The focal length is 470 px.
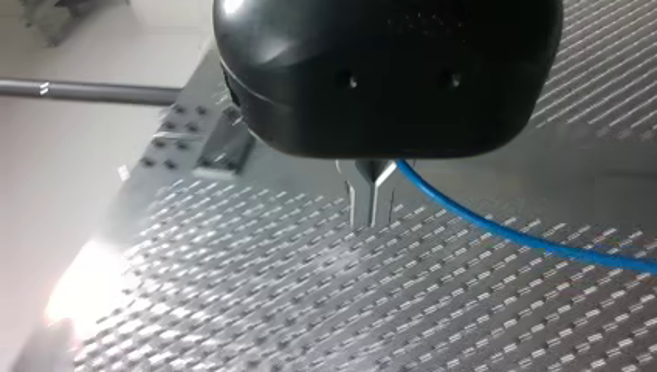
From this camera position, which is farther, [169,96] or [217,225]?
[169,96]

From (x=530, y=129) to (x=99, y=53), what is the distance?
201.4 centimetres

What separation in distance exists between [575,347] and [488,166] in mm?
185

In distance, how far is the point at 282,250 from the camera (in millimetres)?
439

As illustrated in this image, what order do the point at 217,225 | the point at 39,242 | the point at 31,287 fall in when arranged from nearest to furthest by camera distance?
the point at 217,225
the point at 31,287
the point at 39,242

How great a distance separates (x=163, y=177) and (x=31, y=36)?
2184mm

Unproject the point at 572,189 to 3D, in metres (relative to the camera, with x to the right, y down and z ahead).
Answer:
(0.219, -0.010, 0.434)

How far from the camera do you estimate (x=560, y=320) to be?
36.4 cm

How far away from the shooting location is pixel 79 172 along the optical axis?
5.181ft

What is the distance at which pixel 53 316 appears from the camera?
1.416ft

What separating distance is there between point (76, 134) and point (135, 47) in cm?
50.5

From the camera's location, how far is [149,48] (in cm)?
197.2

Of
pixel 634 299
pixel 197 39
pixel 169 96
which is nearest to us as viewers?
pixel 634 299

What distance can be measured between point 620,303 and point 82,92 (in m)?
0.717

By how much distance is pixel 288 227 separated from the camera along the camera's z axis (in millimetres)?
454

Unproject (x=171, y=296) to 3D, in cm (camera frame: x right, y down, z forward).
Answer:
(-14.6, 8.7, 42.5)

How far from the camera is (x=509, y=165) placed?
462 mm

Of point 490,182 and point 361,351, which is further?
point 490,182

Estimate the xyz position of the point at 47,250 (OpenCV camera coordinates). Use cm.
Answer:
(-84.3, 14.6, 139.0)

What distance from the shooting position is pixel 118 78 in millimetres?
1875

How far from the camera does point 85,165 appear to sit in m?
1.598

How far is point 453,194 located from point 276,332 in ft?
0.680

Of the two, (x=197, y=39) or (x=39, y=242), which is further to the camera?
(x=197, y=39)
